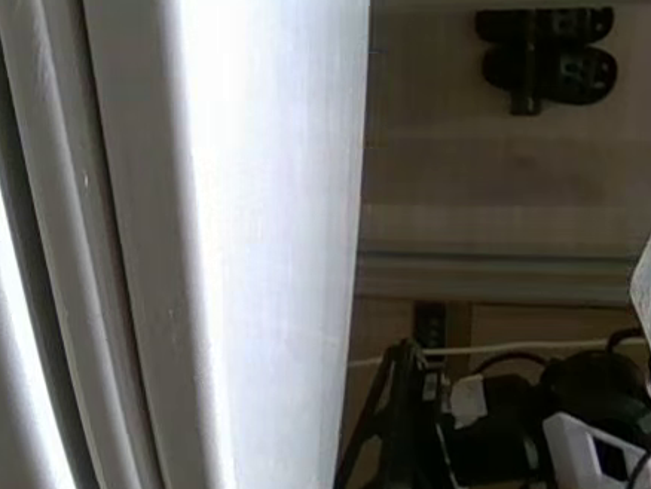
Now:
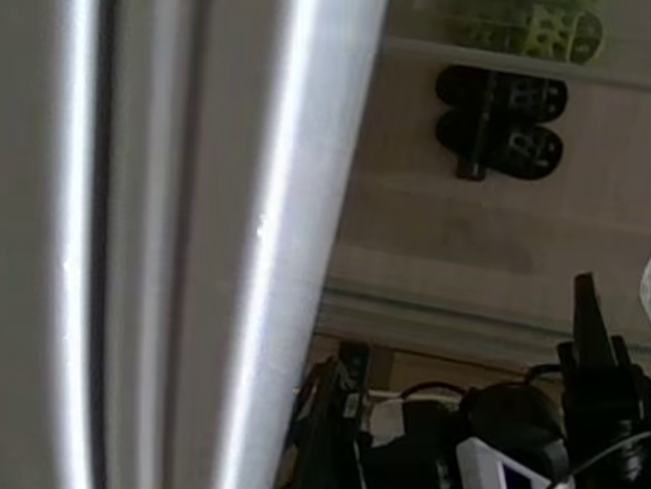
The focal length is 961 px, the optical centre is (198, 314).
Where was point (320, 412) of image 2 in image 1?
[400, 398]
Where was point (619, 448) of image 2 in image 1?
out of view
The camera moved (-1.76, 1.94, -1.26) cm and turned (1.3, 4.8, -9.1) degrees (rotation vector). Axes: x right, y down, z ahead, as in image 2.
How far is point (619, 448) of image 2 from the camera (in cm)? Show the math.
Match in image 1: out of view, so can't triangulate
Depth: about 67.0 cm
